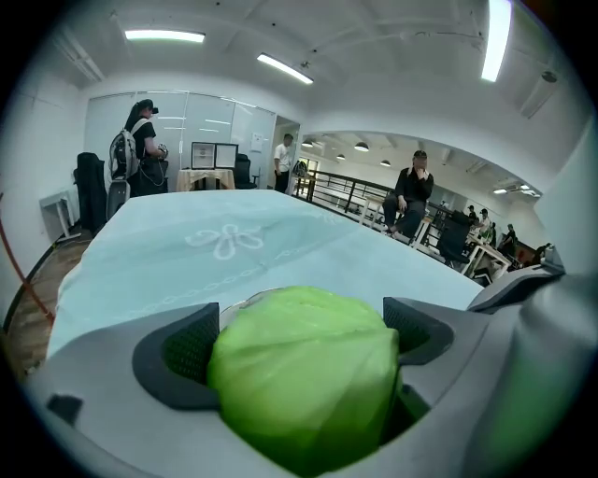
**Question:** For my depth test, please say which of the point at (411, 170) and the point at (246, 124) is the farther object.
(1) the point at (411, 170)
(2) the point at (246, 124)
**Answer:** 2

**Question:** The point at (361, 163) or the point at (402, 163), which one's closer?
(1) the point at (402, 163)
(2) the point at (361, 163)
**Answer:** 1

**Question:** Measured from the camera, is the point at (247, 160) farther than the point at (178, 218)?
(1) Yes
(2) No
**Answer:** 1

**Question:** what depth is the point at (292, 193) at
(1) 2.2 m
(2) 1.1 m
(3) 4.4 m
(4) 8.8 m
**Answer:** 3

